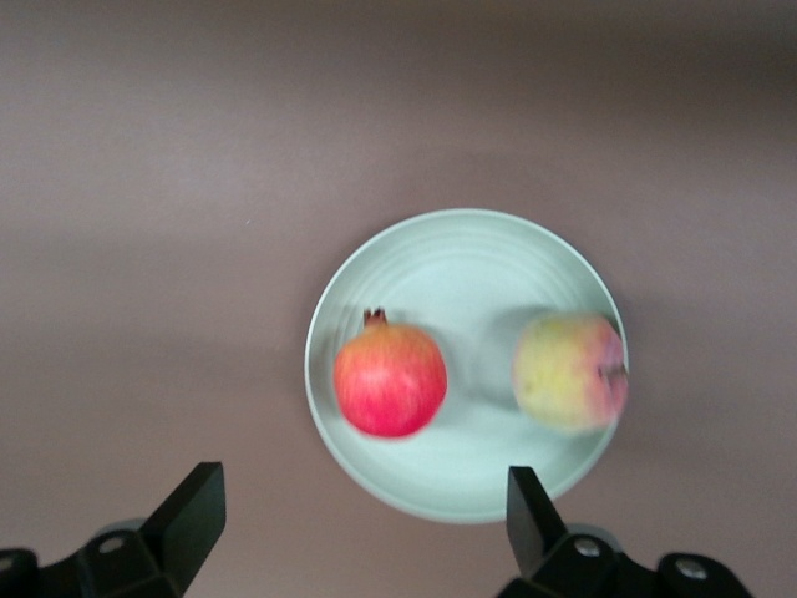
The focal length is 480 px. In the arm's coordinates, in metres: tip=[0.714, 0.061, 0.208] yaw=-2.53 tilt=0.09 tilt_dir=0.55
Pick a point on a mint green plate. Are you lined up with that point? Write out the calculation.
Mint green plate: pixel (466, 274)
Where the gripper would land: (401, 370)
Error right in the image ≈ 0.044 m
Error up in the image ≈ 0.056 m
Image right, in the arm's axes = (cos(yaw), sin(yaw)) = (cos(-2.53), sin(-2.53)) = (-0.819, -0.574)
Image up, in the arm's axes = (-sin(yaw), cos(yaw)) = (0.574, -0.819)
Move = error right * image right + error up * image up = 0.044 * (-0.819, -0.574) + 0.056 * (0.574, -0.819) = (-0.004, -0.071) m
Goal = tip + move = (0.714, 0.061) + (-0.004, -0.071) = (0.710, -0.010) m
Length of the move = sqrt((-0.004)^2 + (-0.071)^2) = 0.071 m
Lined up (within 0.02 m)? 0.071 >= 0.02, so no
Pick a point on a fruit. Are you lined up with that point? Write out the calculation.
Fruit: pixel (389, 376)
Where the gripper would land: (401, 370)
Error right in the image ≈ -0.008 m
Error up in the image ≈ -0.004 m
Image right, in the arm's axes = (cos(yaw), sin(yaw)) = (cos(-2.53), sin(-2.53)) = (-0.819, -0.574)
Image up, in the arm's axes = (-sin(yaw), cos(yaw)) = (0.574, -0.819)
Move = error right * image right + error up * image up = -0.008 * (-0.819, -0.574) + (-0.004) * (0.574, -0.819) = (0.004, 0.008) m
Goal = tip + move = (0.714, 0.061) + (0.004, 0.008) = (0.718, 0.069) m
Length of the move = sqrt(0.004^2 + 0.008^2) = 0.009 m
Lined up (within 0.02 m)? 0.009 < 0.02, so yes
